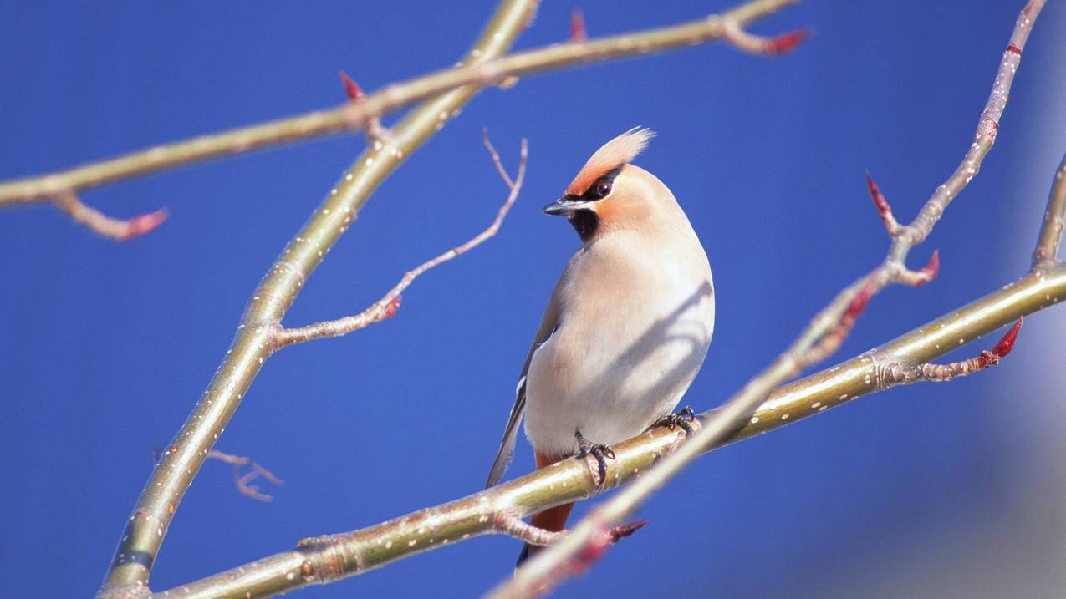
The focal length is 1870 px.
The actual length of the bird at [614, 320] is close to 175 mm.
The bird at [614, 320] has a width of 63 mm.
